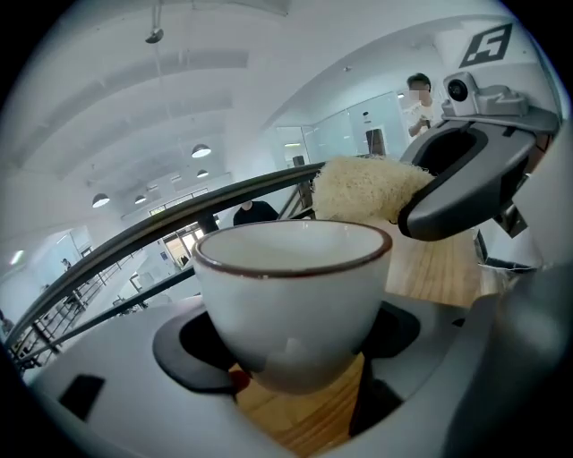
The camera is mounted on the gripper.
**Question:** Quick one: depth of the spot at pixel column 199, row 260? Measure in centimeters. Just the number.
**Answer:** 5.3

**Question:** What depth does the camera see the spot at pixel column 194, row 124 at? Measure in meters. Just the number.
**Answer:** 2.669

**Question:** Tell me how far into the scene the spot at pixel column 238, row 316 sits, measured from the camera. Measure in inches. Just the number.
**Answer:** 1.9

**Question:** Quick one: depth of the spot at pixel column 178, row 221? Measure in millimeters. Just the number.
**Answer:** 372

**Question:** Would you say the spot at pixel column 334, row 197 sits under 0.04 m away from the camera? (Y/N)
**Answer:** N

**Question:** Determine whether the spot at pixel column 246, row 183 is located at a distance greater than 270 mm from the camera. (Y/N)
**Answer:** Y

